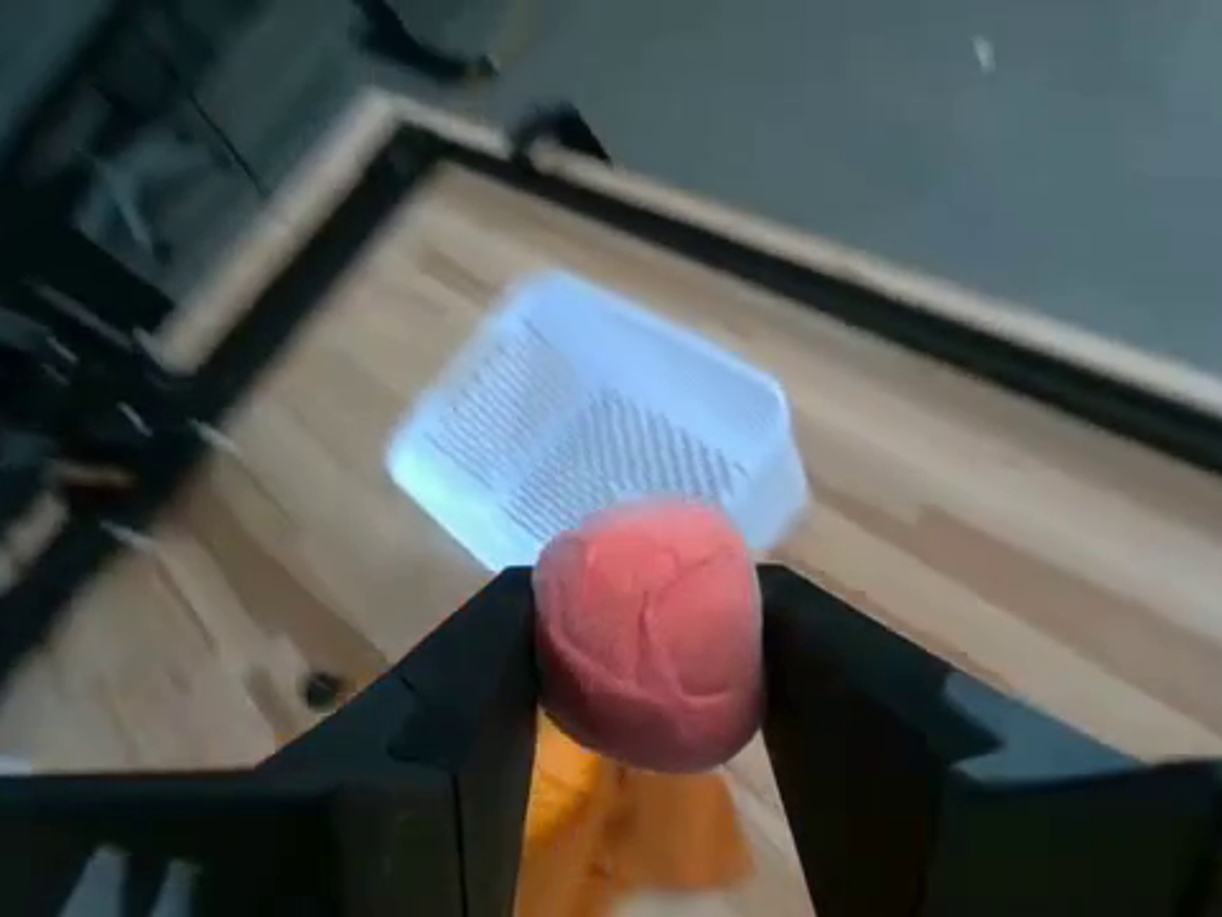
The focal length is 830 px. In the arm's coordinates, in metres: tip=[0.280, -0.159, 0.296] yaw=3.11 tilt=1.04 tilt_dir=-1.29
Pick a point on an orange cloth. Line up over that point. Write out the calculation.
Orange cloth: at (630, 829)
Spot straight below the gripper: (657, 600)
Gap right in the image ≈ -0.137 m
Gap up in the image ≈ 0.030 m, after correcting for the viewing angle (in raw pixels, the point is below the landing spot)
Image right, in the arm's axes = (cos(yaw), sin(yaw)) = (cos(3.11), sin(3.11)) = (-1.000, 0.032)
Image up, in the arm's axes = (-sin(yaw), cos(yaw)) = (-0.032, -1.000)
Move = gap right · image right + gap up · image up = -0.137 · (-1.000, 0.032) + 0.030 · (-0.032, -1.000) = (0.136, -0.034) m
Target = tip + move = (0.280, -0.159) + (0.136, -0.034) = (0.416, -0.193) m
Distance to move = √(0.136² + (-0.034)²) = 0.140 m
Lined up before the move (within 0.02 m)? 0.140 ≥ 0.02, so no
